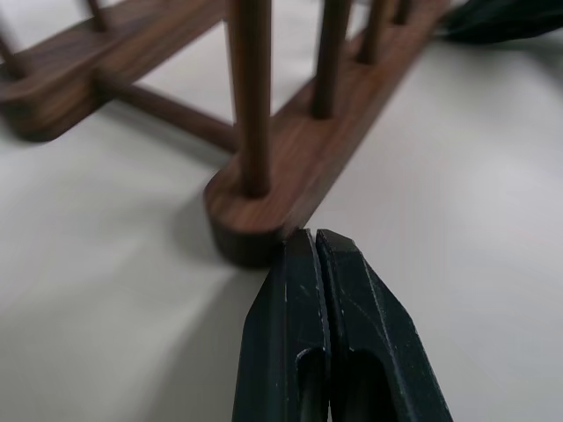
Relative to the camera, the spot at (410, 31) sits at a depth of 0.162 m.
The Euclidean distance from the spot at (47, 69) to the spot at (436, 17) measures 0.182 m.
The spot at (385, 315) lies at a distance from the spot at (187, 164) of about 0.092 m.
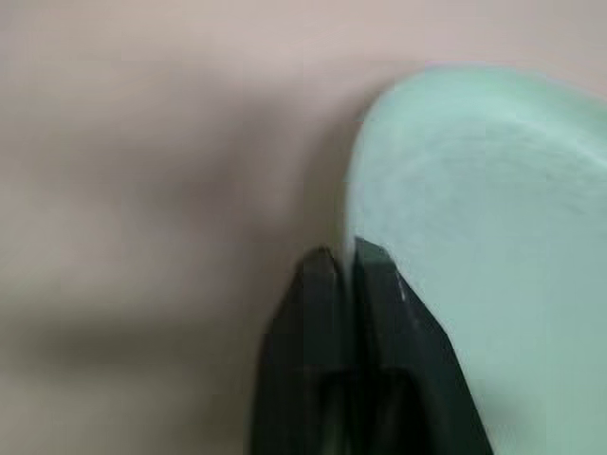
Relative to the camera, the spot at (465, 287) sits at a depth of 0.118 m.
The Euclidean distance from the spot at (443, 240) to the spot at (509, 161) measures 0.058 m.
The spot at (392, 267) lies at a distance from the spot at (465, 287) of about 0.054 m.
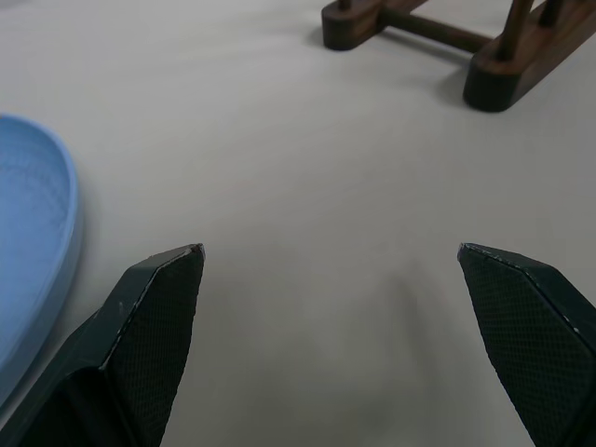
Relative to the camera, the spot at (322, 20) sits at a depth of 0.220 m.
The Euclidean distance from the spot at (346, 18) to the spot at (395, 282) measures 0.164 m.
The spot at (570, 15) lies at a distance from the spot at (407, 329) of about 0.186 m.
